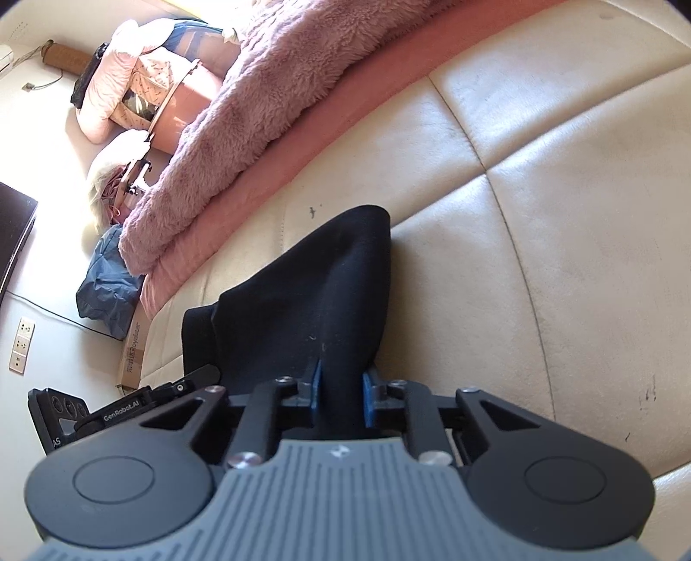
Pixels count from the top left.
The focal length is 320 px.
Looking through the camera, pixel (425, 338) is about 0.16 m away.
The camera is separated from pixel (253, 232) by 0.38 m.
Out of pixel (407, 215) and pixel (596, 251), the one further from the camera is pixel (407, 215).
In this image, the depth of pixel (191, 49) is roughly 1.49 m.
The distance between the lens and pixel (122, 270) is 1.25 m.
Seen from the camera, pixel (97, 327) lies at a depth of 1.24 m.
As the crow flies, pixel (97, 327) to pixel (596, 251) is 1.74 m.
